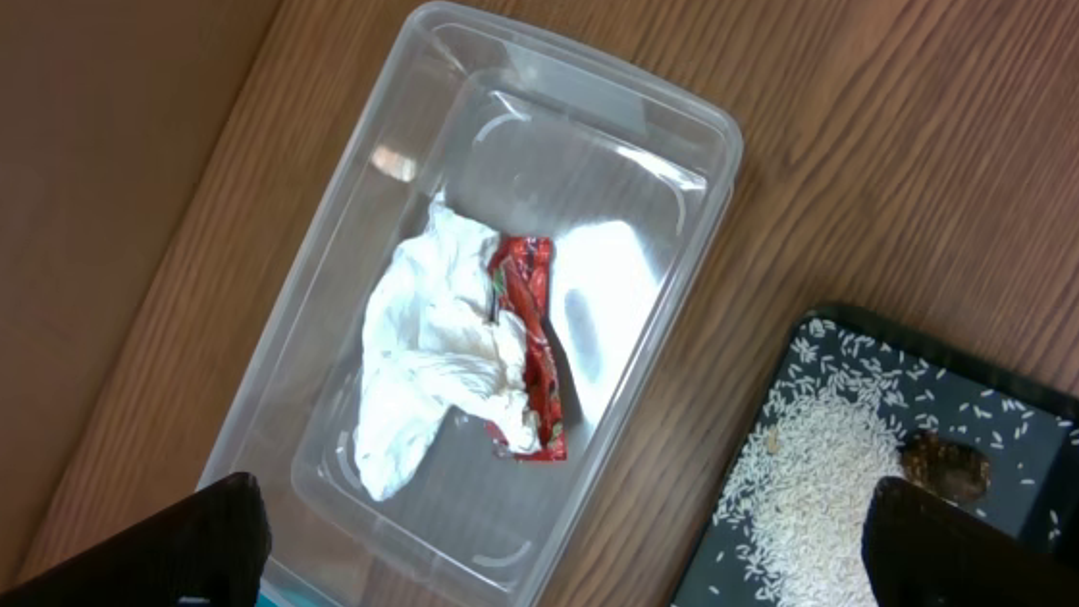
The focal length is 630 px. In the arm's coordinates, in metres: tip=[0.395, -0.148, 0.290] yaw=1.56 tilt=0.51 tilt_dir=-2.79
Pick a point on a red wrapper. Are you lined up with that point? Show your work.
Red wrapper: at (519, 266)
Spot straight below the gripper: (658, 359)
Offset right in the picture ≈ -0.085 m
Offset up in the picture ≈ 0.056 m
Picture right, in the arm's axes = (cos(yaw), sin(yaw)) = (cos(1.56), sin(1.56)) = (0.011, 1.000)
Picture up, in the arm's axes = (-sin(yaw), cos(yaw)) = (-1.000, 0.011)
Move = offset right · picture right + offset up · picture up = -0.085 · (0.011, 1.000) + 0.056 · (-1.000, 0.011) = (-0.057, -0.084) m
Target = tip + move = (0.395, -0.148) + (-0.057, -0.084) = (0.338, -0.232) m
Distance to move = √((-0.057)² + (-0.084)²) = 0.102 m
Lined up (within 0.02 m)? 0.102 ≥ 0.02, so no
